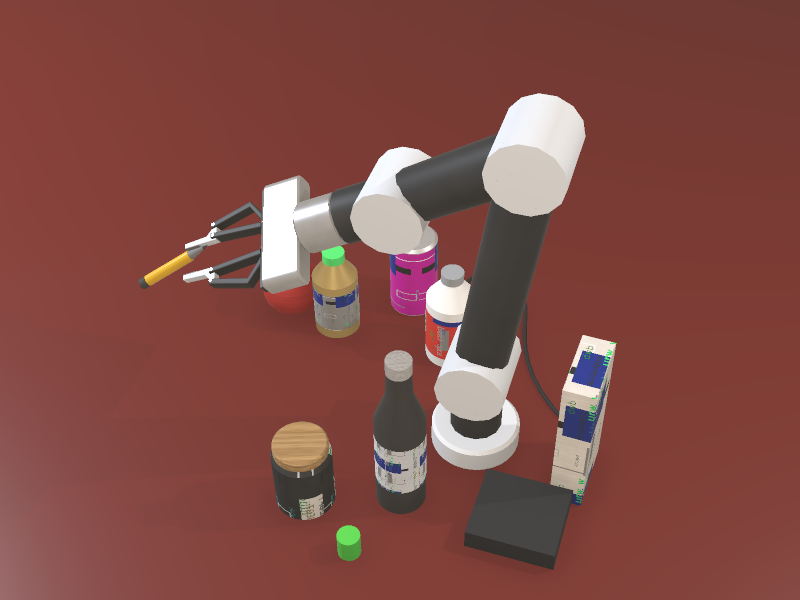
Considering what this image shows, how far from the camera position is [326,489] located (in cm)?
128.8

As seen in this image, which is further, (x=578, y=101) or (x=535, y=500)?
(x=578, y=101)

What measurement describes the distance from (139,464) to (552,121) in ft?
2.222

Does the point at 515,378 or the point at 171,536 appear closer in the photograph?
the point at 171,536

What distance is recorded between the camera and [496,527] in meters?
1.267

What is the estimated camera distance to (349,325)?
5.002 ft

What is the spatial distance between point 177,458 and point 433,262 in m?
0.426

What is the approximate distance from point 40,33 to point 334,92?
2.038 ft

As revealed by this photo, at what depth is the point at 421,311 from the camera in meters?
1.555

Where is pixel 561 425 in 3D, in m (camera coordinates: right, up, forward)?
(0.180, -0.140, 1.240)

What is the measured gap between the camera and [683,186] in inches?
69.82

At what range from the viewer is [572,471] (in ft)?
4.215

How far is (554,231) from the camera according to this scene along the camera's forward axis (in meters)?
1.696

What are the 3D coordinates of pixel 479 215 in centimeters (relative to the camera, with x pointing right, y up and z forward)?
(12.3, 13.1, 172.7)

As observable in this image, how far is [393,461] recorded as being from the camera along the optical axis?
1.251 metres

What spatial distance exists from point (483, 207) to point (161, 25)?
2.736 ft
